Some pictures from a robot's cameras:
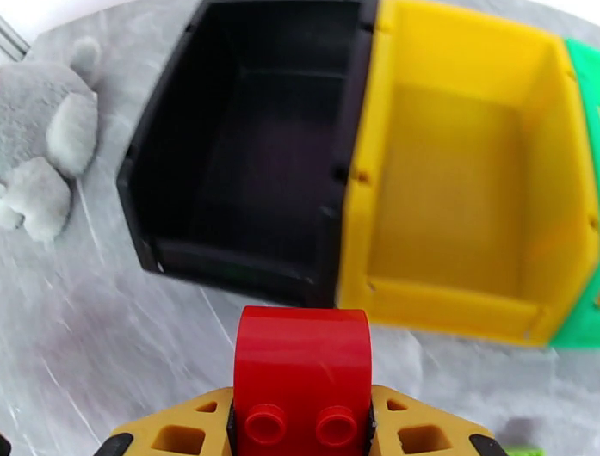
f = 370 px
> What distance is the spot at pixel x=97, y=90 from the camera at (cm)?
Depth: 30.5 centimeters.
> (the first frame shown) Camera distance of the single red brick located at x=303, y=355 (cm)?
Depth: 7.8 centimeters.
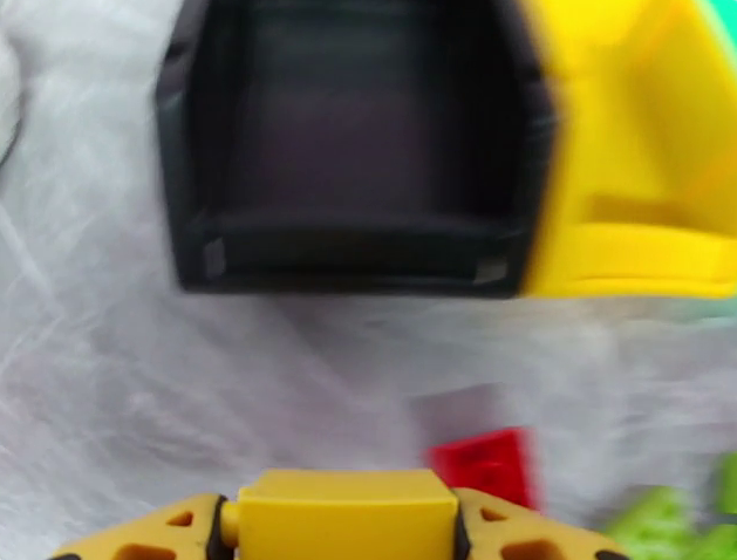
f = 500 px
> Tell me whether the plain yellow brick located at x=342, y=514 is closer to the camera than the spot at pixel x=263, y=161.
Yes
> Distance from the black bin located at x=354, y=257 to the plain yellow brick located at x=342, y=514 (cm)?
Close to 9.4 centimeters.
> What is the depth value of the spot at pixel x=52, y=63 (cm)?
It's about 20.9 centimeters away.
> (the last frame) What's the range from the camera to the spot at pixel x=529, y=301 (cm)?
The depth is 19.6 centimeters.
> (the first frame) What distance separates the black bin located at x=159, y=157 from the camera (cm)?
I'd estimate 19.3 centimeters.
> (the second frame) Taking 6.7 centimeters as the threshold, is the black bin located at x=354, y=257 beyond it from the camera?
Yes
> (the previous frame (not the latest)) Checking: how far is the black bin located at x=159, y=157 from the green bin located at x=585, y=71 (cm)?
Straight line: 25.6 centimeters.
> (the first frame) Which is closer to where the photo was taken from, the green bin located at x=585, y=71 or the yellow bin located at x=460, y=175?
That would be the green bin.
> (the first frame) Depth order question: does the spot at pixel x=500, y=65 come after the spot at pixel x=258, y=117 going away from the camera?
No
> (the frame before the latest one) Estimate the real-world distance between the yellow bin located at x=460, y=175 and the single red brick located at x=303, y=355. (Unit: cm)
roughly 18.4 centimeters
